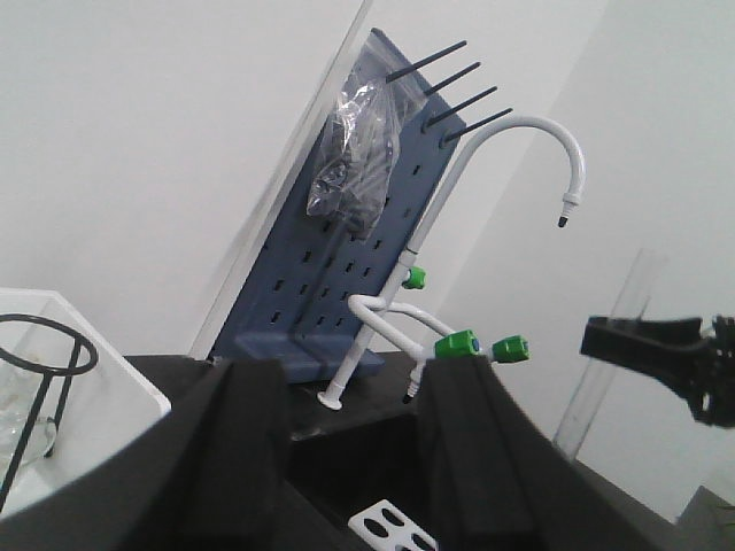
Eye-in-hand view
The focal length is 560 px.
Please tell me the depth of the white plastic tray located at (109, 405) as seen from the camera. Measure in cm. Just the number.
46.7

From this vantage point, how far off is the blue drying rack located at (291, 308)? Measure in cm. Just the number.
93.6

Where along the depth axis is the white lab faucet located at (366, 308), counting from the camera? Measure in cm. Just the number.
78.6

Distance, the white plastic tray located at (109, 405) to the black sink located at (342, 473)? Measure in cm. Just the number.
51.4

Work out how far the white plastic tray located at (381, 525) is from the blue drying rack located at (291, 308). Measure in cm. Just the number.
49.1

